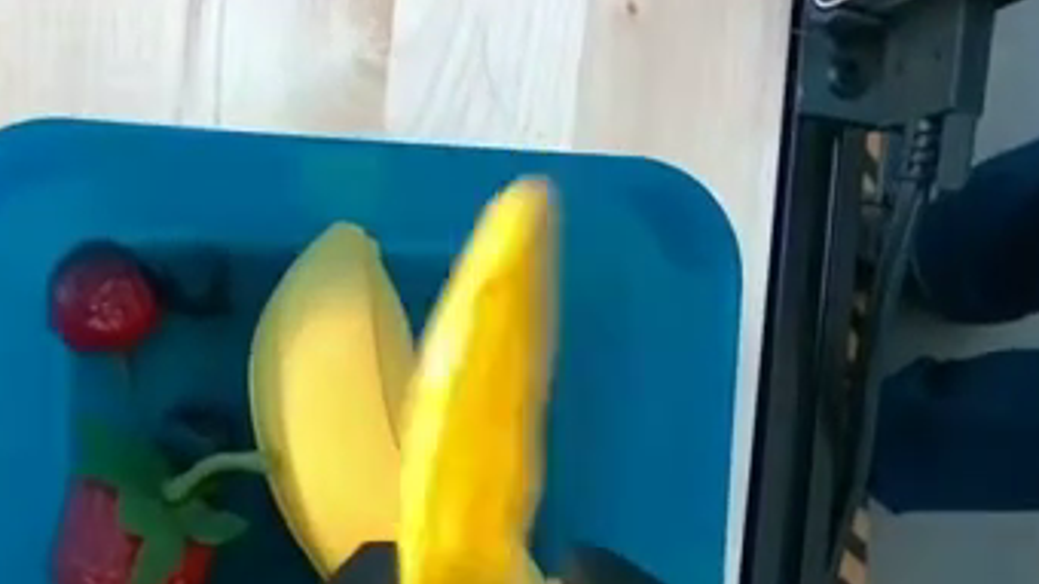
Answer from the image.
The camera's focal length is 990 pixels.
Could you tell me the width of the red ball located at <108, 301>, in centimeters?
About 2.1 cm across.

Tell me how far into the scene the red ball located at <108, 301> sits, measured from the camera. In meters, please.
I'd estimate 0.192 m.

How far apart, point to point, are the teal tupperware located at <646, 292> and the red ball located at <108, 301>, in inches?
Close to 4.0 in.

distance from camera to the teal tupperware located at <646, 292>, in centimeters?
17.8 cm from the camera.

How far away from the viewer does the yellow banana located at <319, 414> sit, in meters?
About 0.187 m.

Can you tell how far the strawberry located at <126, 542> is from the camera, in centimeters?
The camera is 18.3 cm from the strawberry located at <126, 542>.

